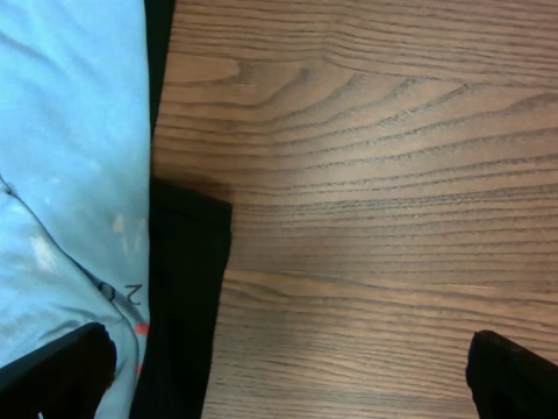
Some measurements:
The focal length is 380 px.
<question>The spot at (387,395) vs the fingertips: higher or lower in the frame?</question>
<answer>lower</answer>
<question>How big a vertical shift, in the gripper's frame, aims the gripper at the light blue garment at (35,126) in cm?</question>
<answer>2.3 up</answer>
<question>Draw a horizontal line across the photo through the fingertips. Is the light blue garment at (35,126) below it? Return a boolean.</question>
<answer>false</answer>
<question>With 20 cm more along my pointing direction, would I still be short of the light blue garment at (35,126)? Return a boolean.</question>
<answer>false</answer>
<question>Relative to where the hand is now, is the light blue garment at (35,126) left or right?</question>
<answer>left</answer>
